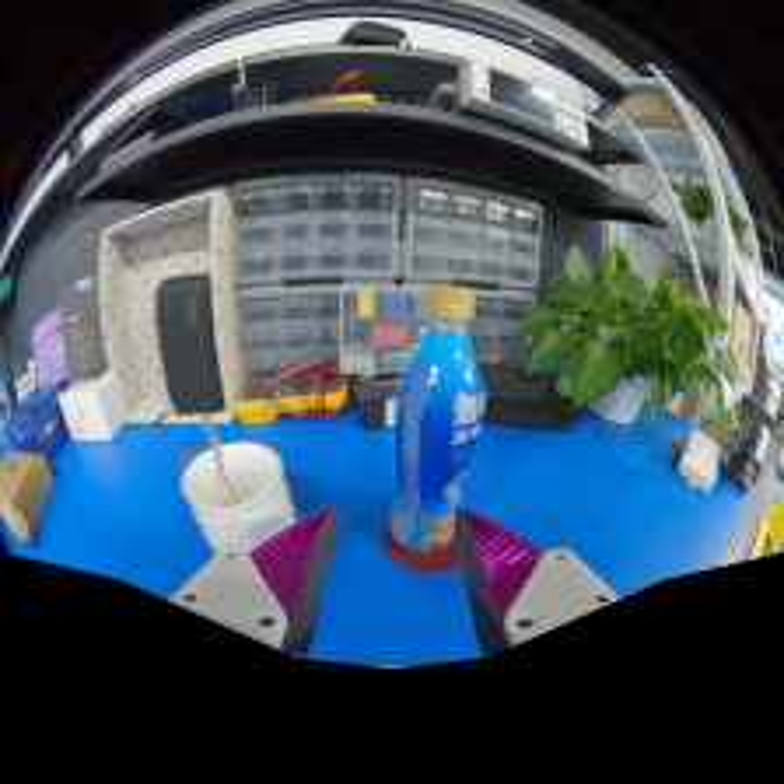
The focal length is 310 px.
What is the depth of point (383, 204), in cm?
42.8
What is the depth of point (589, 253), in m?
0.681
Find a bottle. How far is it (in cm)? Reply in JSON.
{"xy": [442, 390], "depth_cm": 18.4}
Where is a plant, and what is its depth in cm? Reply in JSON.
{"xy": [607, 327], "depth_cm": 34.8}
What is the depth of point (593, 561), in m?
0.220
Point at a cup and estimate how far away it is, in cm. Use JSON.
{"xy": [264, 509], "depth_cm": 18.6}
